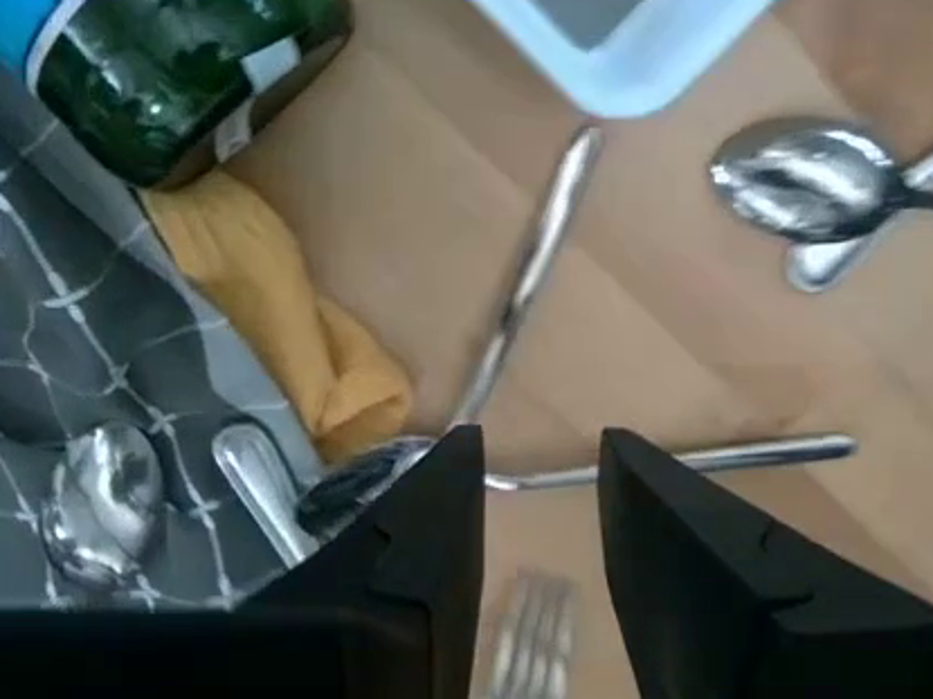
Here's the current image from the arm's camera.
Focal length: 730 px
[request] Q: how far are the fingertips from the fork located at 527,628?
A: 102 millimeters
B: 71 millimeters
C: 148 millimeters
D: 214 millimeters
[reply] D
[request] Sideways, where's the yellow rag located at 279,315 compared to the fingertips?
A: right 72 millimeters
B: left 72 millimeters
[reply] B
[request] What about the knife located at 527,300, within 330 millimeters of the jaw tips?
A: No
B: Yes
[reply] B
